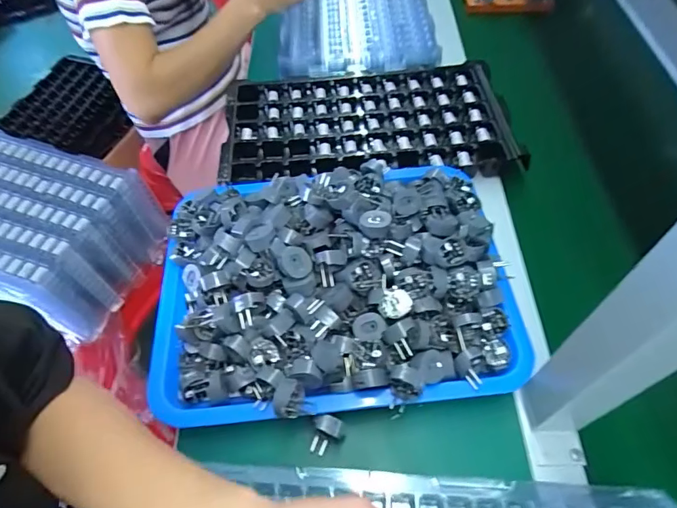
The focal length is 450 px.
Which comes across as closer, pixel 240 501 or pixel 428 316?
pixel 240 501

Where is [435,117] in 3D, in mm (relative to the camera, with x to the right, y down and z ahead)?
(123, -173, 570)

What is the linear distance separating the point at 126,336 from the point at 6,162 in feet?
1.116

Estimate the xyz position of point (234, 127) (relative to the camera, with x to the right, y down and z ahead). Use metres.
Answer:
(-0.134, -0.163, 0.578)

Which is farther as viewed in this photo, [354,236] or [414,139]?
[414,139]

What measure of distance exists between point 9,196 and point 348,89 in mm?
520

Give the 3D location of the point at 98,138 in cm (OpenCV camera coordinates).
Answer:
(-64.3, -31.1, 120.4)

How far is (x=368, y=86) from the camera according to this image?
2.027 ft

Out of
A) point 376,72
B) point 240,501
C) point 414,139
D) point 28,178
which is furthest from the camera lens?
point 28,178

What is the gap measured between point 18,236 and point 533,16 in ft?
2.989

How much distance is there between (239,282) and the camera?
429 mm

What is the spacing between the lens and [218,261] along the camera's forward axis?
432 millimetres

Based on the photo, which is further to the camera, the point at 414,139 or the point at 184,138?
the point at 184,138

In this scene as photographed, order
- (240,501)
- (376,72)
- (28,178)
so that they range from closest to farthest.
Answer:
1. (240,501)
2. (376,72)
3. (28,178)

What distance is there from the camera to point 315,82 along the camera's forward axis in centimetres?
62.1

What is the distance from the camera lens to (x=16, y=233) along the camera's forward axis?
0.633 metres

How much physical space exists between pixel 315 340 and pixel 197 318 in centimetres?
11.1

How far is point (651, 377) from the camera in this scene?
0.272 meters

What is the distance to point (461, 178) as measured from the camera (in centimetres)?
48.8

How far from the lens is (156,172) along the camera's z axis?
3.241ft

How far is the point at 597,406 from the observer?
320mm

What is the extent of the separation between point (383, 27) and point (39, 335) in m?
0.598

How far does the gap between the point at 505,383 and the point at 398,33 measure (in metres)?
0.522
